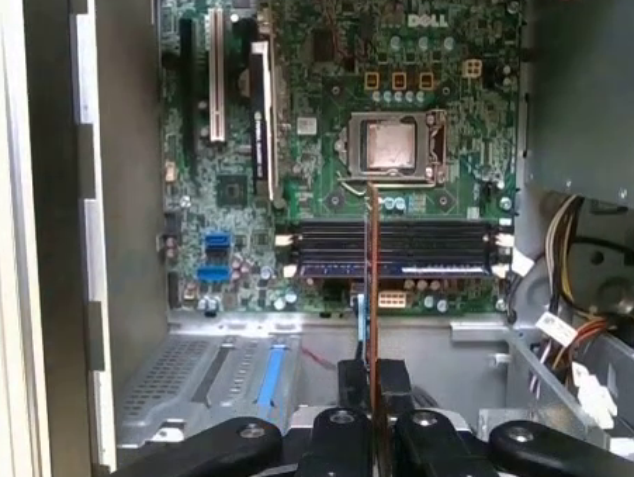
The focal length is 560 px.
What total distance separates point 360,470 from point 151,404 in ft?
0.761

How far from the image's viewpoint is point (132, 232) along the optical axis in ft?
1.117

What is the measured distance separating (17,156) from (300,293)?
0.227m

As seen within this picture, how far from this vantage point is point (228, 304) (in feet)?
1.314

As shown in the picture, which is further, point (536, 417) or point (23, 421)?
point (23, 421)

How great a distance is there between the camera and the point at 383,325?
1.372 ft

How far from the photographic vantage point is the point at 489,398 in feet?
1.395

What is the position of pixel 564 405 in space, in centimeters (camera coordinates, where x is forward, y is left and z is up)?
(30.0, -13.3, -9.0)

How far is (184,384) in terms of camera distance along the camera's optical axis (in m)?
0.330

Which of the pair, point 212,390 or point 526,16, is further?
point 526,16

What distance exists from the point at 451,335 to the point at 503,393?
6.2 cm

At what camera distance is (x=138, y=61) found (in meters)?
0.346

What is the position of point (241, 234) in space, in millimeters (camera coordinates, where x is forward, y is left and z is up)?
(393, 53, 3)

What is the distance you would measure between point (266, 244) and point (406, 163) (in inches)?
4.43

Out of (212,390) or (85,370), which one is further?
(212,390)

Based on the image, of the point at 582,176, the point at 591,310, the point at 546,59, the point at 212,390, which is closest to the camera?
the point at 582,176

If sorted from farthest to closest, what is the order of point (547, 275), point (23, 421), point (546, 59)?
point (23, 421) → point (547, 275) → point (546, 59)

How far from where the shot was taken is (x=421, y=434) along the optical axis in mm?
115

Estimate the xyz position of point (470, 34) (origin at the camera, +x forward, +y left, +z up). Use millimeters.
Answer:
(365, -103, 137)

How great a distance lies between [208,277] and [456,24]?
0.243m

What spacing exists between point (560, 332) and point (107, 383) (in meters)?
0.282

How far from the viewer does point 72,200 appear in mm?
236

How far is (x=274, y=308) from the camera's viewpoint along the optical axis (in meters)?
0.403
